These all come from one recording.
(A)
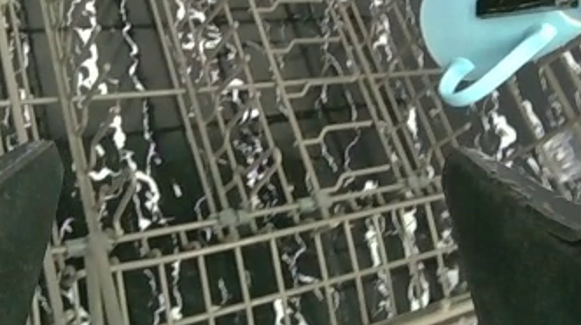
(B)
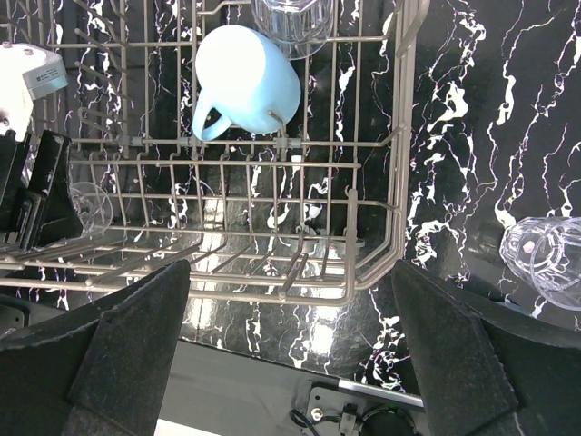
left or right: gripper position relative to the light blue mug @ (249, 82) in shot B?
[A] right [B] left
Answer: A
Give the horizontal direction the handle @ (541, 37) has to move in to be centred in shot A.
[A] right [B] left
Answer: B
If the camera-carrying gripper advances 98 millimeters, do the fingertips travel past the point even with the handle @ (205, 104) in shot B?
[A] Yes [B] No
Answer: B
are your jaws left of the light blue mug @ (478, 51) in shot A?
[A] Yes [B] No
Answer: A
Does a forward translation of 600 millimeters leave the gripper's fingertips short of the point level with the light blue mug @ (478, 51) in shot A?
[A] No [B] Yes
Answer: A
